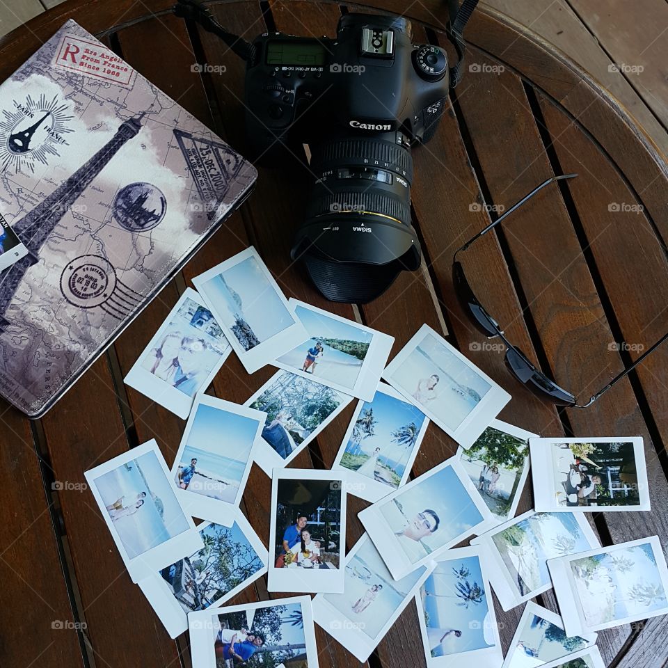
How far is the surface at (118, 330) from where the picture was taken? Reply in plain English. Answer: The z-distance from the camera to the surface at (118, 330) is 72.3 centimetres.
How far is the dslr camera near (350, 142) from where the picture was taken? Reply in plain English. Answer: The z-distance from the camera to the dslr camera near (350, 142) is 68.8 centimetres.
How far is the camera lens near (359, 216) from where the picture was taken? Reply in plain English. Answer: The z-distance from the camera to the camera lens near (359, 216) is 66.9 centimetres.
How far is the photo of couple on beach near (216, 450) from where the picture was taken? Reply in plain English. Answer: The z-distance from the camera to the photo of couple on beach near (216, 450) is 71.5 centimetres.
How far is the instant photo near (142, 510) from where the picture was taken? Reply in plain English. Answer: The z-distance from the camera to the instant photo near (142, 510) is 70.5 centimetres.
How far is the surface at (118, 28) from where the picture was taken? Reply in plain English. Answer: The z-distance from the camera to the surface at (118, 28) is 75.7 centimetres.
